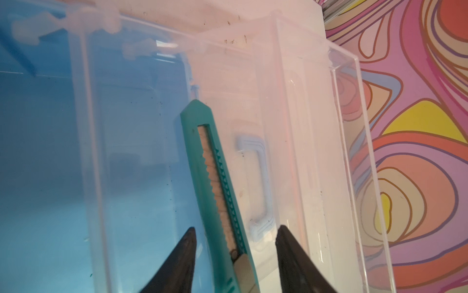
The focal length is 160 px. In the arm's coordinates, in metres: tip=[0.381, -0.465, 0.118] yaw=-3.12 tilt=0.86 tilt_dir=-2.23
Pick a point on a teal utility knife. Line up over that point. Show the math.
Teal utility knife: at (202, 141)
Going straight down, the gripper lands at: (220, 231)
Gap right in the image ≈ -0.012 m
Gap up in the image ≈ 0.054 m
Image right, in the arm's axes = (cos(yaw), sin(yaw)) = (cos(-3.12), sin(-3.12)) = (-1.000, -0.022)
Image up, in the arm's axes = (-sin(yaw), cos(yaw)) = (0.022, -1.000)
Move = gap right × image right + gap up × image up = -0.012 × (-1.000, -0.022) + 0.054 × (0.022, -1.000) = (0.013, -0.054) m
New position = tip + move = (0.381, -0.465) + (0.013, -0.054) = (0.394, -0.519) m
Length of the move = √(0.013² + (-0.054)²) = 0.056 m
Lined up before the move (within 0.02 m)? 0.056 ≥ 0.02, so no
